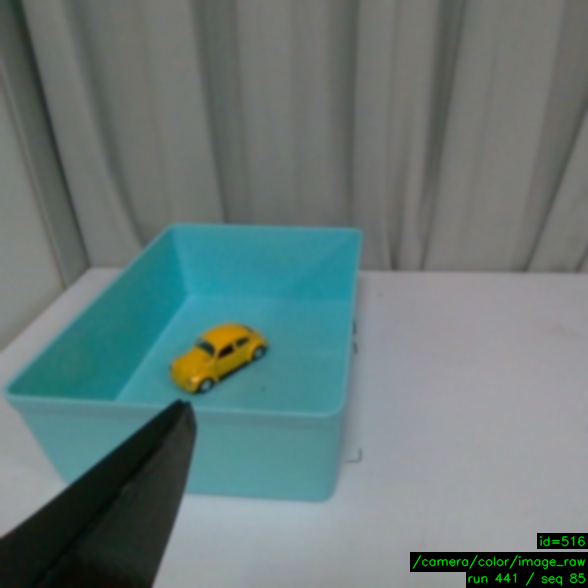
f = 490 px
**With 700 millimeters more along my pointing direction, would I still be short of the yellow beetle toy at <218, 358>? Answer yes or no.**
no

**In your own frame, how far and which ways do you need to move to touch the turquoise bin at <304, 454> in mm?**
34 millimeters to the left / 195 millimeters down / 166 millimeters forward

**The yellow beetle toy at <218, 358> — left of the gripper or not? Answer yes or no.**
yes

